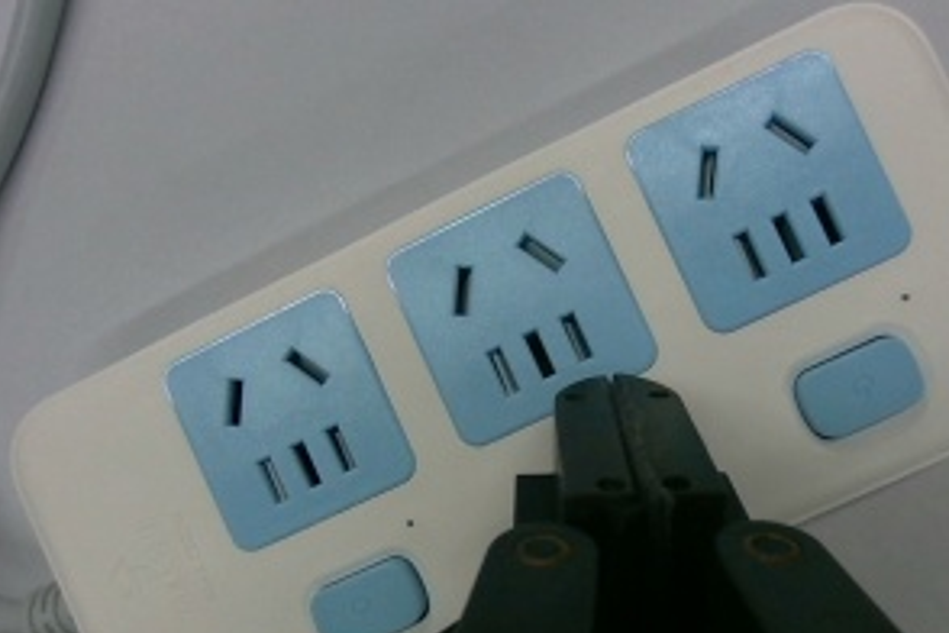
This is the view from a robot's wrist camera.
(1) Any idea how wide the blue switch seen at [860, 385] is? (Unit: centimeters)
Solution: 1.2 centimetres
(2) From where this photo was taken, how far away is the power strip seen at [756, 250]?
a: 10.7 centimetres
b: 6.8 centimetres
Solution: a: 10.7 centimetres
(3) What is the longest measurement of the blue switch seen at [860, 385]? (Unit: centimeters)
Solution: 1.8 centimetres
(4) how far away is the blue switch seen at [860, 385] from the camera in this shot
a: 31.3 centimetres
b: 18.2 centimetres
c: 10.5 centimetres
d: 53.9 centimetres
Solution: c: 10.5 centimetres
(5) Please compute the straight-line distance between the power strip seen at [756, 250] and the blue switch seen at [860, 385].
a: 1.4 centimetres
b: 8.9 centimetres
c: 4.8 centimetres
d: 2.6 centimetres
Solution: d: 2.6 centimetres
